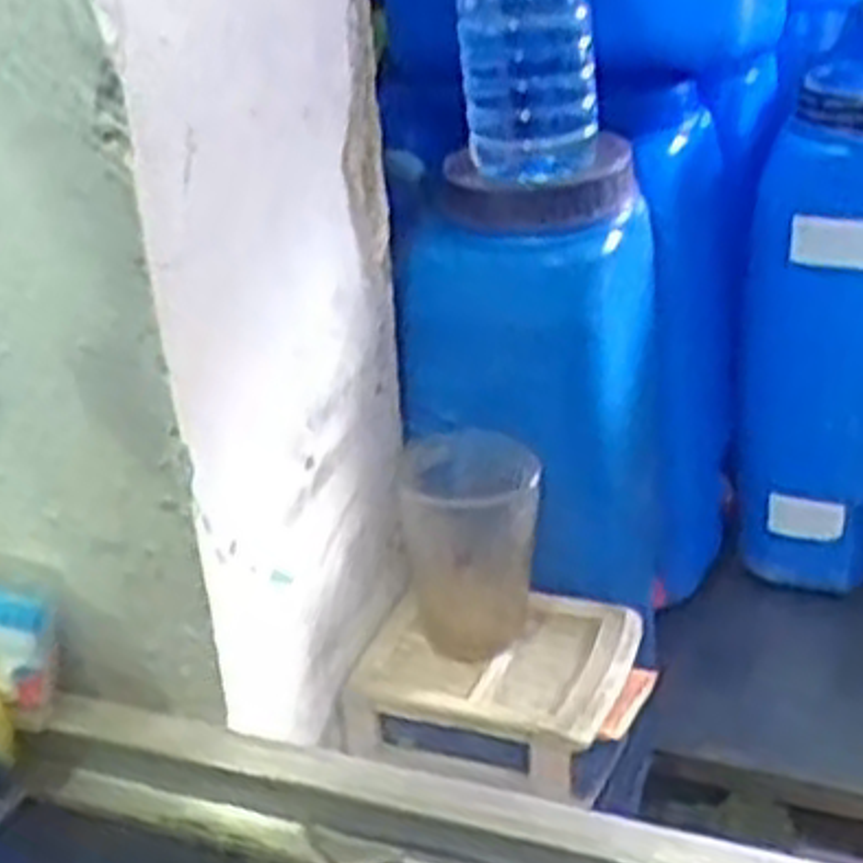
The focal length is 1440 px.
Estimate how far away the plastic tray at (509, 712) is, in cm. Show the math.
Edge pixels: (345, 686), (631, 686)
Real span ≈ 18.9 cm
Span in pixels = 631 - 345 = 286 px
Depth = focal length × real span / span in pixels = 1440 × 18.9 / 286 = 95.2 cm
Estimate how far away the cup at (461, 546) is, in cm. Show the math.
Edge pixels: (470, 429), (470, 663)
Real span ≈ 15.0 cm
Span in pixels = 663 - 429 = 234 px
Depth = focal length × real span / span in pixels = 1440 × 15.0 / 234 = 92.3 cm
